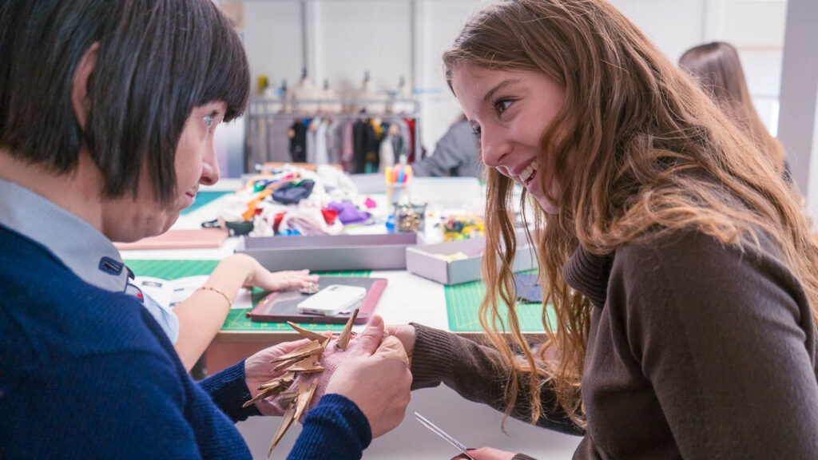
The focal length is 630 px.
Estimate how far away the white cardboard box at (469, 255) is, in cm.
191.3
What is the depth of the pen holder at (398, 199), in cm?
289.8
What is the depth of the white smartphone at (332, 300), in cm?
158.3
